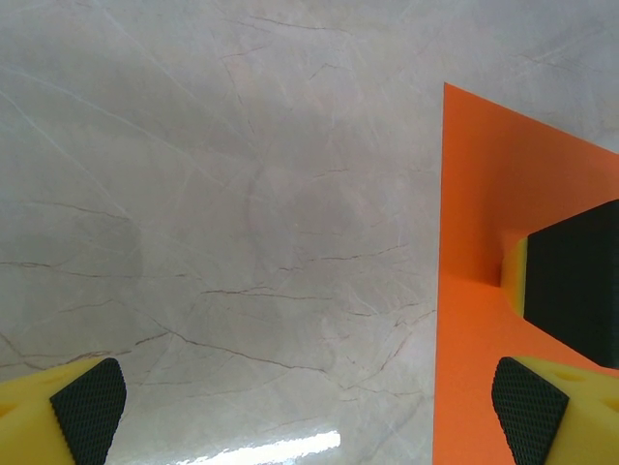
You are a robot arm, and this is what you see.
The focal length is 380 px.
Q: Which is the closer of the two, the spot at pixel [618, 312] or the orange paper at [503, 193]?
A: spot at pixel [618, 312]
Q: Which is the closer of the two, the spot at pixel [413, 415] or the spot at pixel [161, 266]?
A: spot at pixel [161, 266]
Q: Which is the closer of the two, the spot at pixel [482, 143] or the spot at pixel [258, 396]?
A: spot at pixel [258, 396]
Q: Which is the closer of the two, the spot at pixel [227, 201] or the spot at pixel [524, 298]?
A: spot at pixel [227, 201]
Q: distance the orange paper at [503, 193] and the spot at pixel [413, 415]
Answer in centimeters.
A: 12.2
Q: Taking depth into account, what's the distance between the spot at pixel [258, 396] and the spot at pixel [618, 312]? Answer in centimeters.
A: 12.9
